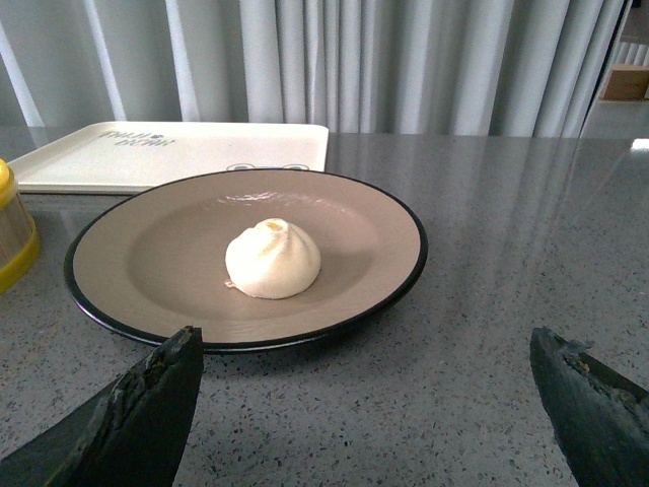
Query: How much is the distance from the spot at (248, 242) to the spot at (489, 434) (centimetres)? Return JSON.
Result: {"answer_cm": 16}
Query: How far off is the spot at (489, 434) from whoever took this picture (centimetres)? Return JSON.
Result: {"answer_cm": 19}
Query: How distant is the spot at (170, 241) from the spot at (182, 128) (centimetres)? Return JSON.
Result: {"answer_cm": 43}
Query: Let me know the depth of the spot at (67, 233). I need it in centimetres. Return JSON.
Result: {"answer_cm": 36}
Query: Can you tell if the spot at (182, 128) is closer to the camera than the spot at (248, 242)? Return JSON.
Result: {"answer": false}
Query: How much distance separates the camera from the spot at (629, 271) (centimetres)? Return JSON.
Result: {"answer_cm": 32}
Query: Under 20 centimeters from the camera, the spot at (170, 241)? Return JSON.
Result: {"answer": false}
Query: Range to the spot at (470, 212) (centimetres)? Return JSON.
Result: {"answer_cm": 41}
